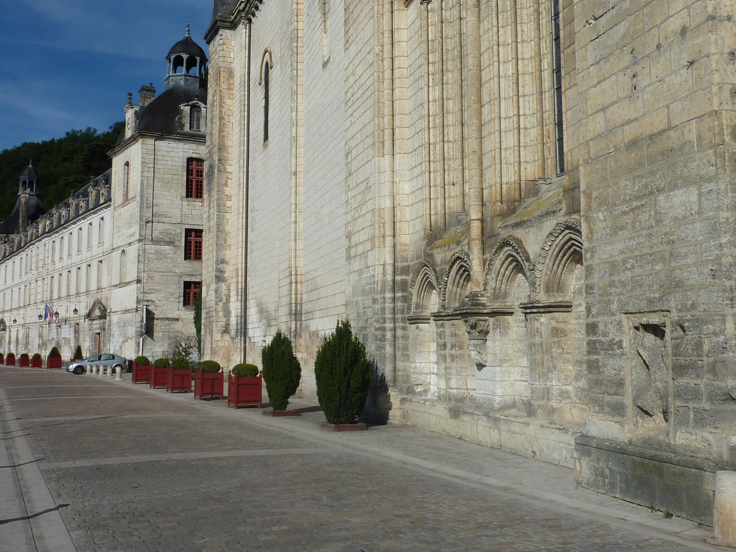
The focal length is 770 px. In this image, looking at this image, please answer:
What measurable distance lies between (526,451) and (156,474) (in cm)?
479

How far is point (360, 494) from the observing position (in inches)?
310

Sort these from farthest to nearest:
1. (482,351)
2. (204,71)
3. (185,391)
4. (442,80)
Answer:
(204,71) → (185,391) → (442,80) → (482,351)

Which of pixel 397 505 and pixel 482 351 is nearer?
pixel 397 505

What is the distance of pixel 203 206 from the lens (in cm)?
3904

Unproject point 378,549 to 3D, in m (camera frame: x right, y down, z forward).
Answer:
(0.07, 2.01, 5.72)

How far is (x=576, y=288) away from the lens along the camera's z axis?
10.00 metres

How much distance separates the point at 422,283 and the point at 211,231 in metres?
18.4

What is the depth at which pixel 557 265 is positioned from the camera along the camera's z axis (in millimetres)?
10021

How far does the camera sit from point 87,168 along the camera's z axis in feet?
239

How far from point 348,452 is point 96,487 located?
12.7 feet

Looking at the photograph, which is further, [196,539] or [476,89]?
[476,89]

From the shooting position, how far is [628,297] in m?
7.55

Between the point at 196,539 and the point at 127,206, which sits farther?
the point at 127,206

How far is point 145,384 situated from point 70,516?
77.2 feet

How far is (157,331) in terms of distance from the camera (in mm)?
39274

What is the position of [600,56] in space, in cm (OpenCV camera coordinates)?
(245, -231, 814)

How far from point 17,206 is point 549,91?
74.6 m

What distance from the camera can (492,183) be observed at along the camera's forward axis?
12.0m

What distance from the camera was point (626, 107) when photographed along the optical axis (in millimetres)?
7698

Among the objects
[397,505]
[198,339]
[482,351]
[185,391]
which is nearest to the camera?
[397,505]

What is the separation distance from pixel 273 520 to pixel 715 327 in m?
4.07

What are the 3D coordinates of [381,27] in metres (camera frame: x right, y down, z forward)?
(0.26, -4.99, 15.48)
